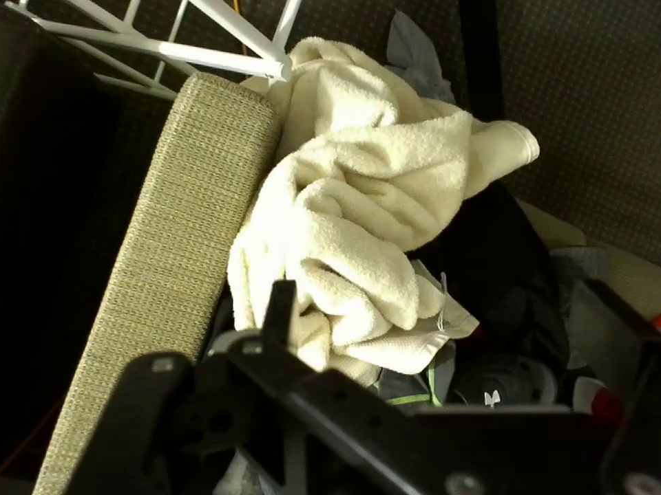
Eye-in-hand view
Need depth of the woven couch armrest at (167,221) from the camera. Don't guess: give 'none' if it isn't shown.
49 cm.
